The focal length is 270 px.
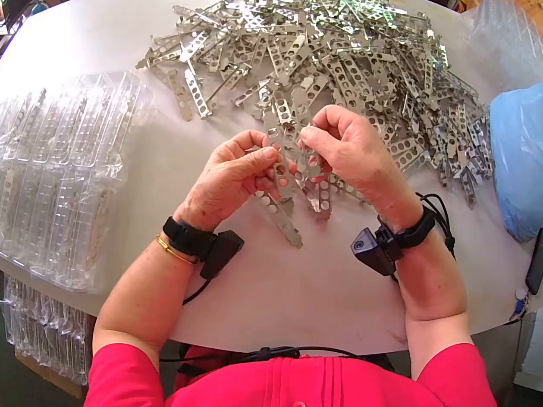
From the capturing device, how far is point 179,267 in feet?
1.046

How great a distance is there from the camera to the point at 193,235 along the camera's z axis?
1.034 feet

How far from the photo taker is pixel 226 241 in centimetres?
33.5

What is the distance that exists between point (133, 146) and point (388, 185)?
385 millimetres

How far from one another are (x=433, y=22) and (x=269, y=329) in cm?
78.8

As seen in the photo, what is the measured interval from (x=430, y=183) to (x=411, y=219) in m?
0.193

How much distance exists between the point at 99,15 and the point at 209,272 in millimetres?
787

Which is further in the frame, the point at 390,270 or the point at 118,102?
the point at 118,102

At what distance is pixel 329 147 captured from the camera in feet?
0.873

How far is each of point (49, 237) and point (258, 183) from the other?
0.332 m

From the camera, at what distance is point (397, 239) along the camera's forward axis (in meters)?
0.272

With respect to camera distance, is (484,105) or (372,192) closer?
(372,192)

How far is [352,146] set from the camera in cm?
25.8

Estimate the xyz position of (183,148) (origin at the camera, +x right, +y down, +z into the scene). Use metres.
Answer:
(-0.139, -0.087, 0.399)

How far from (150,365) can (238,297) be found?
0.512 feet

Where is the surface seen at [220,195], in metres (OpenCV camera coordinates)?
(-0.061, -0.009, 0.314)

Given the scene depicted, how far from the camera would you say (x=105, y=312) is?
0.903 ft

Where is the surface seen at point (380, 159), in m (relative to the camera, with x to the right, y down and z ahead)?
(0.110, -0.042, 0.247)

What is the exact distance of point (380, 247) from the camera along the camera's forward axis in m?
0.271

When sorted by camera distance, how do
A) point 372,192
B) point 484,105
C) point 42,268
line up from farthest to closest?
point 484,105 > point 42,268 > point 372,192

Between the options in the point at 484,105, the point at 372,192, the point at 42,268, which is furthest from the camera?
the point at 484,105

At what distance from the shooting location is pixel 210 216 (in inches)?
12.85

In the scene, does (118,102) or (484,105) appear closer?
(118,102)
